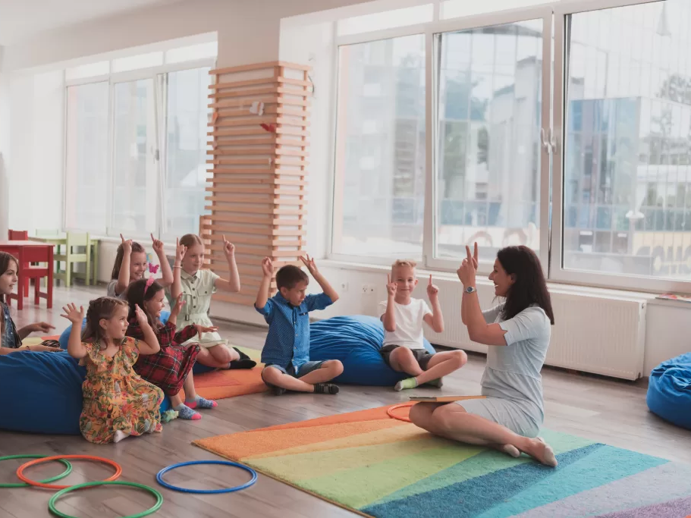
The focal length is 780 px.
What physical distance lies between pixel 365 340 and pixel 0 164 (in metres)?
7.75

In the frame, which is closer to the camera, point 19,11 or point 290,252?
point 290,252

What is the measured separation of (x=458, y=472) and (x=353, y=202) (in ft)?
14.9

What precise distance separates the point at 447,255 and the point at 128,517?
180 inches

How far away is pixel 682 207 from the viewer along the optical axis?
5.41m

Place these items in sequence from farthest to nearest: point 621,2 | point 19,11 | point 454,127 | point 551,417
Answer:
point 19,11 → point 454,127 → point 621,2 → point 551,417

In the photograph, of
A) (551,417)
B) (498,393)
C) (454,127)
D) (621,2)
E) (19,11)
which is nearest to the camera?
(498,393)

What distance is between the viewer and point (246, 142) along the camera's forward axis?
722 centimetres

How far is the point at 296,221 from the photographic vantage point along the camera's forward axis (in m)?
7.13

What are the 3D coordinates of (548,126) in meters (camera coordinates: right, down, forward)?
(1.54, -1.01, 6.00)

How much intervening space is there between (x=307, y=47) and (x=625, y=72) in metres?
2.91

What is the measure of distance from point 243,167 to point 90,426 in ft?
13.2

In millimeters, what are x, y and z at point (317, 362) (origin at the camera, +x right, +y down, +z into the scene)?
(-169, 626, 4728)

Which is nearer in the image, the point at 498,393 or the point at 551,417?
the point at 498,393

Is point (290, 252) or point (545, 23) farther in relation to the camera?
point (290, 252)

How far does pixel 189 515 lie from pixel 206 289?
2.28 meters

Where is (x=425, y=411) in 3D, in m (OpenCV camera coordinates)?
(0.38, 0.71, 3.68)

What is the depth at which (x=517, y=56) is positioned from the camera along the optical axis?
620 cm

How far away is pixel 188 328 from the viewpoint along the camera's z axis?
405 centimetres

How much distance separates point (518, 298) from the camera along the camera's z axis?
3.45 metres

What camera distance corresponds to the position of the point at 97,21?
8987mm

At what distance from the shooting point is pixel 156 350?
371 centimetres

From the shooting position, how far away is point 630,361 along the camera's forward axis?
527 centimetres
